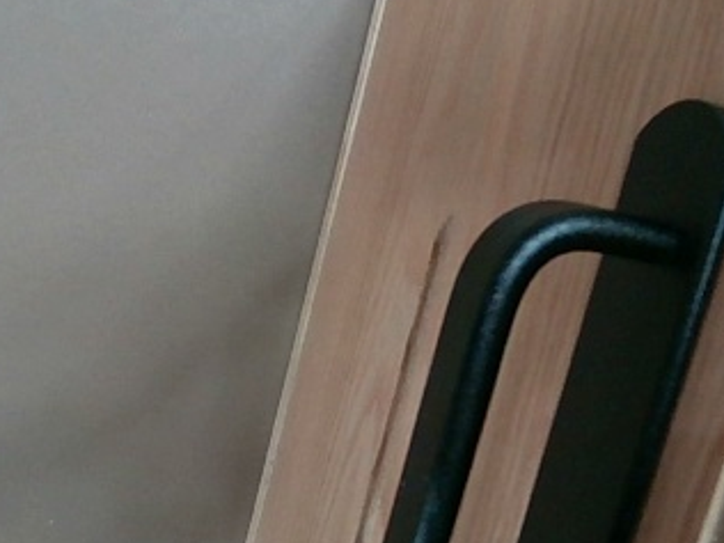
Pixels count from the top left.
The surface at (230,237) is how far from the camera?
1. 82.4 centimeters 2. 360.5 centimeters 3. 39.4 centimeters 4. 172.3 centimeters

3

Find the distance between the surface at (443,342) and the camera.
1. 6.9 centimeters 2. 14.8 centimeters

2

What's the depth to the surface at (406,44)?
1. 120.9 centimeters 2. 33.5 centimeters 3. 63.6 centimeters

2

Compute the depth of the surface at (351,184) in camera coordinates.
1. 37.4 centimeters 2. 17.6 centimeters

1

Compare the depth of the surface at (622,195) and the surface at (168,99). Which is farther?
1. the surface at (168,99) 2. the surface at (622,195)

1

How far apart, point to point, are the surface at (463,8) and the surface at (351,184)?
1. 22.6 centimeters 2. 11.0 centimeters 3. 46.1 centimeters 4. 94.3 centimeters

2

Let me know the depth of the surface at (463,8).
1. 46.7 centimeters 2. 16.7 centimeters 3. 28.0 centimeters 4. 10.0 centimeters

3

